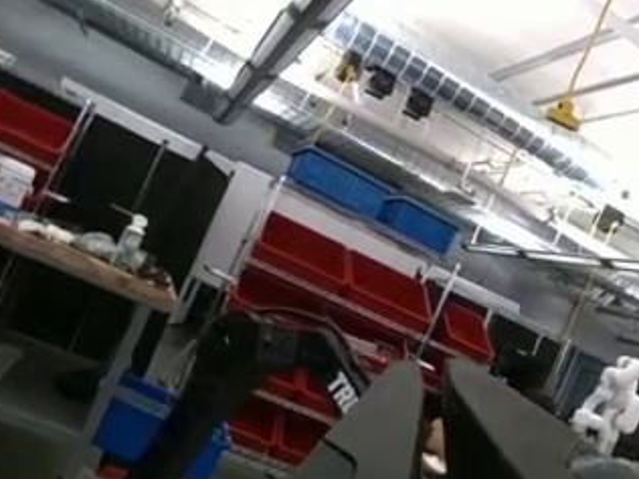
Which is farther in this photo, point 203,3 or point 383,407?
point 203,3

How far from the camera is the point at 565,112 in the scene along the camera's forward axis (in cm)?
200.5

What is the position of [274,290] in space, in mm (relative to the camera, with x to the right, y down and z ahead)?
(-245, 284, 3649)

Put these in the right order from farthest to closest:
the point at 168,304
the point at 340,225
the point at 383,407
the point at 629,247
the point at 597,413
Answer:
the point at 629,247 > the point at 340,225 > the point at 597,413 > the point at 168,304 > the point at 383,407

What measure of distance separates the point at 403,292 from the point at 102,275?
1.996 m

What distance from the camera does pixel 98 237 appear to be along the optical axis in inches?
98.36

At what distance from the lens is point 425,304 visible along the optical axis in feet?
12.704

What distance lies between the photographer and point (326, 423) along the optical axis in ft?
12.048

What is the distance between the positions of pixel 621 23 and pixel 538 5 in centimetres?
43.6

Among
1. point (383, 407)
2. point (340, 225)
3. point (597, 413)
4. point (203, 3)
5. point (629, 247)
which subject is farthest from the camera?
point (629, 247)

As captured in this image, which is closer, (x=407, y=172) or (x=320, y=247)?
(x=320, y=247)

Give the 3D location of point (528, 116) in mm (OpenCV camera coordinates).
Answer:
(1322, -773, 4078)

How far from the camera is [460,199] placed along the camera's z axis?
5.100m

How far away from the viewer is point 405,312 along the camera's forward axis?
3783 millimetres

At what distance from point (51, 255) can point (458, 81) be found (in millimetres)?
2618

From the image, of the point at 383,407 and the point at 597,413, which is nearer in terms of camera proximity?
the point at 383,407

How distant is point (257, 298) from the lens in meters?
3.639

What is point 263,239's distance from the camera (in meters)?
3.614

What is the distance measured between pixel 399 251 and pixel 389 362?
661mm

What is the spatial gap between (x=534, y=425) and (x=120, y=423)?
2606 mm

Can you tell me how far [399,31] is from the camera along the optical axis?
3.852 metres

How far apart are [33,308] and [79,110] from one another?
125.8 cm

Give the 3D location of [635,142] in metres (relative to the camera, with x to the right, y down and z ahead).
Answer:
(2.165, -0.662, 4.362)
